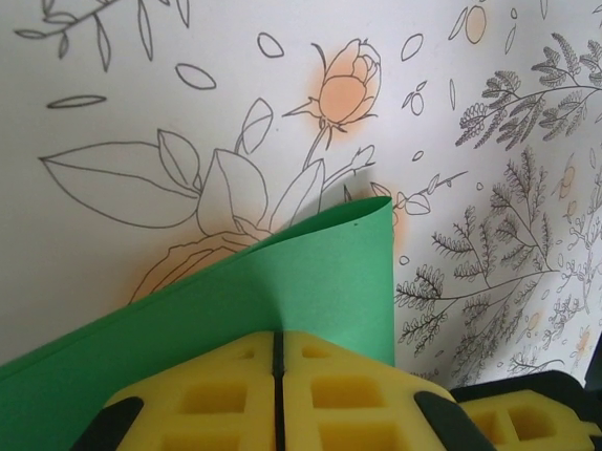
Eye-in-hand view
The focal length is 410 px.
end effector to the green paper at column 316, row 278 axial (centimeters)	0.7
